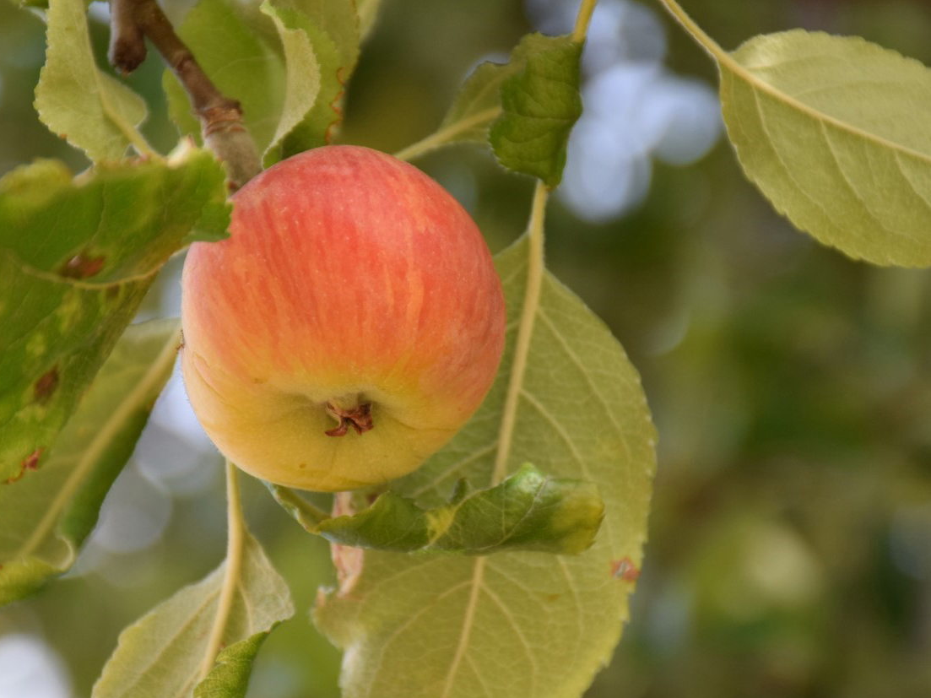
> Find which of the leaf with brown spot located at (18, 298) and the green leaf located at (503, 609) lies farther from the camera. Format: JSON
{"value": "green leaf"}
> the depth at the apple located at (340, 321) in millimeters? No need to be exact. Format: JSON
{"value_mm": 315}
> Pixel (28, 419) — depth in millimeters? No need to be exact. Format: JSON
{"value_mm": 313}
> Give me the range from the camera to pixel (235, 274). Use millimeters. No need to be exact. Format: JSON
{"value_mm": 319}
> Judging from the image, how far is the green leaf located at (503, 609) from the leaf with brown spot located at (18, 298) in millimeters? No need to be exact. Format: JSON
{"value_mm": 144}
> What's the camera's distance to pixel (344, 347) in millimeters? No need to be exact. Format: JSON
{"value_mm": 315}
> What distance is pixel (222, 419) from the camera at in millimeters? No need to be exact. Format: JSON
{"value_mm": 328}
